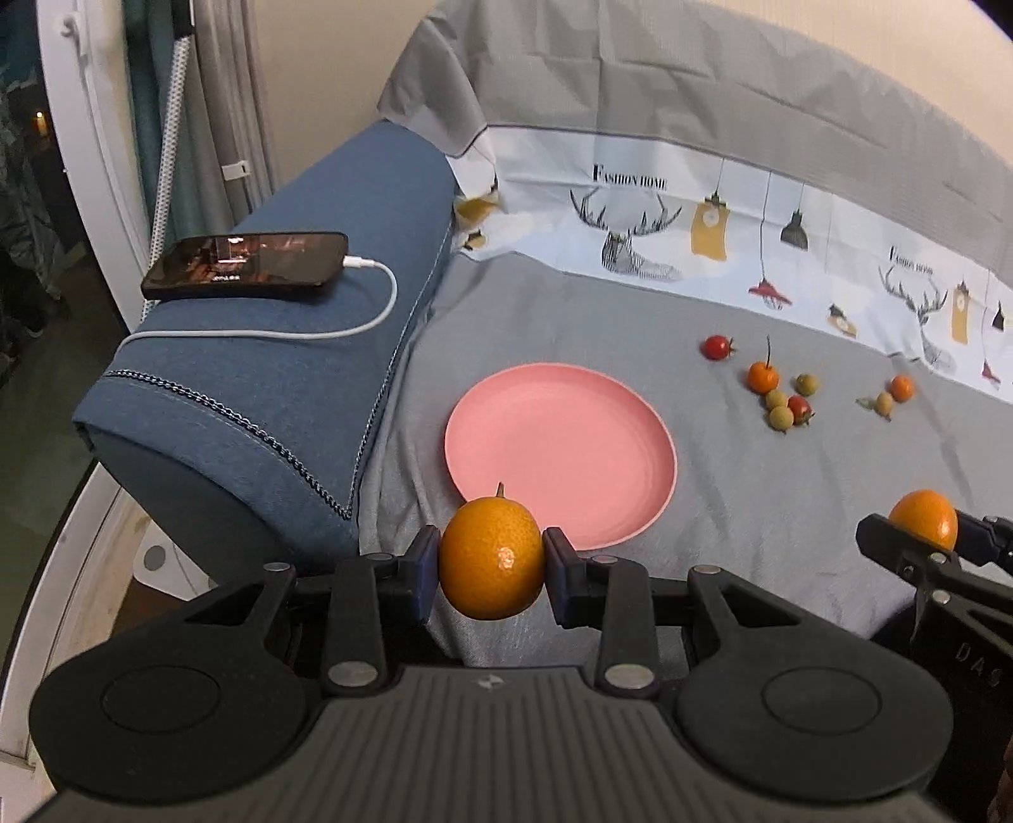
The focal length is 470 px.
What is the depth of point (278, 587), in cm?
8.5
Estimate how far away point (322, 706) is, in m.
0.052
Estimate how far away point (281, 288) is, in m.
0.293
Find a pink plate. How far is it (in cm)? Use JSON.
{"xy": [558, 437], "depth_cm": 42.2}
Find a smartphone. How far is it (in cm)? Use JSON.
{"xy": [247, 266], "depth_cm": 30.0}
